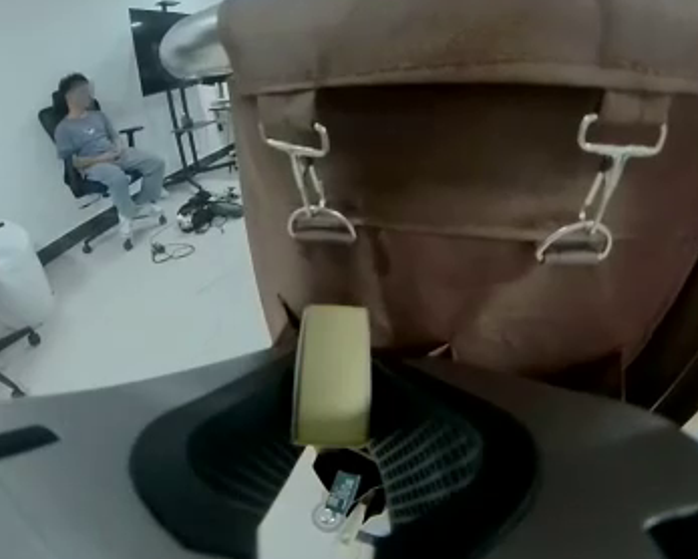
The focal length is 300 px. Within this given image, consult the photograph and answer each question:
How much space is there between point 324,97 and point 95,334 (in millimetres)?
2117

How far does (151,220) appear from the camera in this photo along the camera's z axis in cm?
249.7

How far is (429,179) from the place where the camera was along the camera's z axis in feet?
0.370

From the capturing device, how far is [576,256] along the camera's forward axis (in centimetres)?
10.7

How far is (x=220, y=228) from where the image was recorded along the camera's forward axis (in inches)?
96.55

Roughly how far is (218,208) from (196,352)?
1.590m

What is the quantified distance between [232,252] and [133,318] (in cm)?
83.1

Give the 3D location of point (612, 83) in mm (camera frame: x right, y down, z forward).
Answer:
(72, -46, 54)

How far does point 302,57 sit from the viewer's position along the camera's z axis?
73mm

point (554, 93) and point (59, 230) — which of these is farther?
point (59, 230)

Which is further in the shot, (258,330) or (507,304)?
(258,330)

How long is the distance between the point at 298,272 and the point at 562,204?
5.74 inches

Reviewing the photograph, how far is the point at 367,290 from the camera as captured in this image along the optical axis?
175 mm

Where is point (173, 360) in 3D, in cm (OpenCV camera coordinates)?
(-87.7, 45.2, 144.9)

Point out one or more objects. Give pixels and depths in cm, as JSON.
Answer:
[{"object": "small yellowish block", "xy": [332, 370], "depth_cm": 9.7}, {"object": "seated person", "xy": [95, 153], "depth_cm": 186.0}]

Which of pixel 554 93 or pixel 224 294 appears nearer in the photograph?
pixel 554 93

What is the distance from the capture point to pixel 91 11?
5.016 feet

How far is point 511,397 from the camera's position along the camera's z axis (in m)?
0.073
